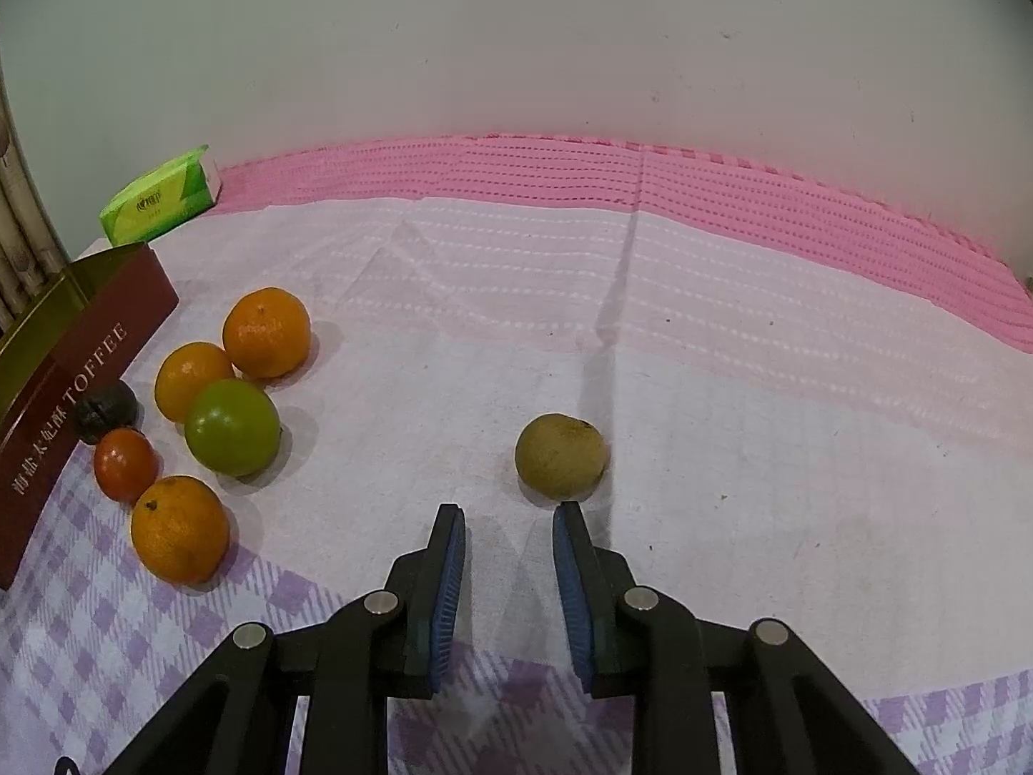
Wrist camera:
If this photo were rotated 90 degrees clockwise, would the green fruit at (231, 427) be above or below the brown-green fruit at (560, 456)?
Above.

Which should a helper touch first if told to work through the objects from right to left in this photo, the green fruit at (231, 427) or the brown-green fruit at (560, 456)?
The brown-green fruit.

